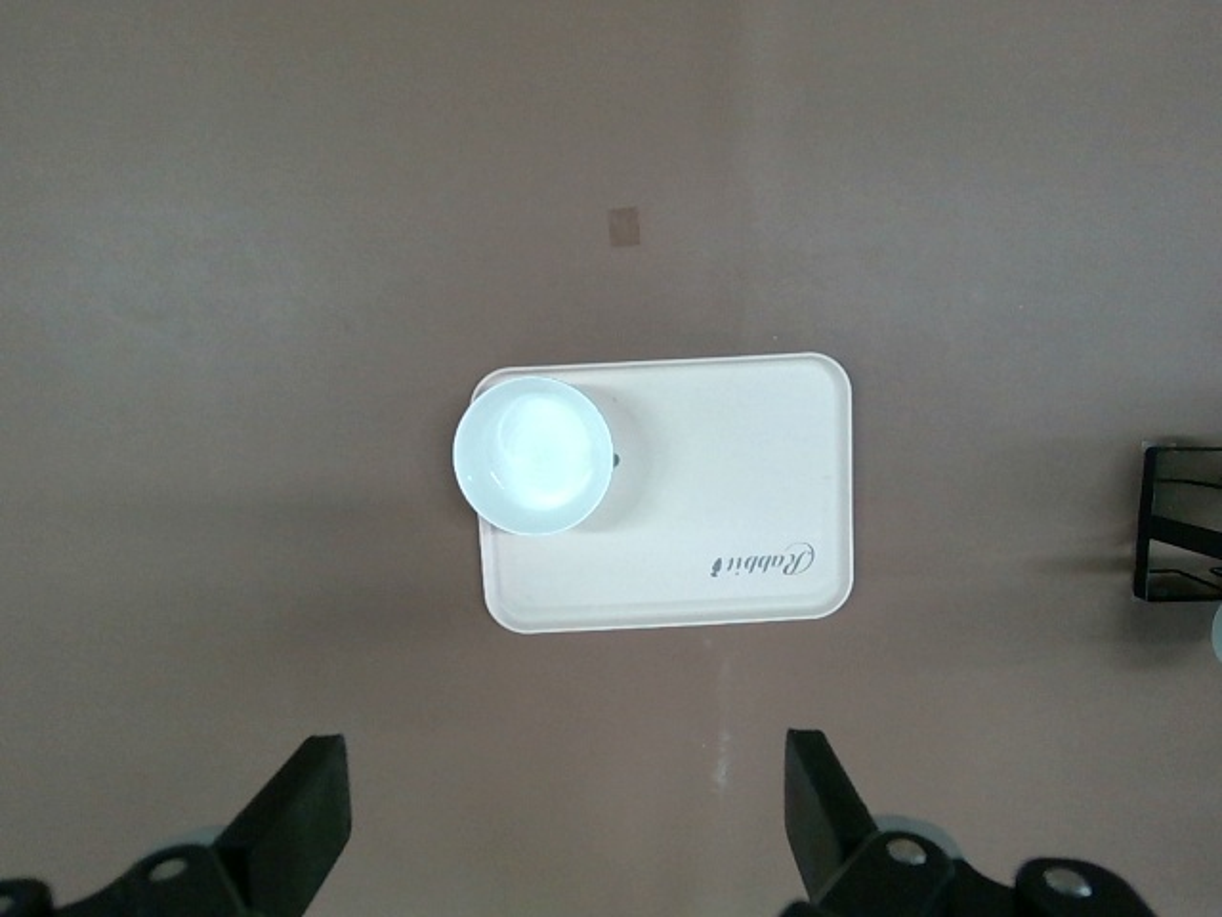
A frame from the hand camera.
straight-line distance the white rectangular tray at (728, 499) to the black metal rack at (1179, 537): 35cm
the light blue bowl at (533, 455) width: 12cm
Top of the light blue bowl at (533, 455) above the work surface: 4cm
